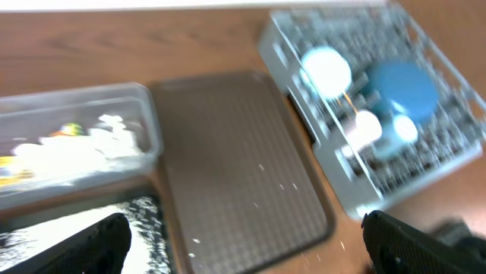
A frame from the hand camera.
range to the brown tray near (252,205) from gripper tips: 38 cm
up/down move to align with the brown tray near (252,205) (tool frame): 24 cm down
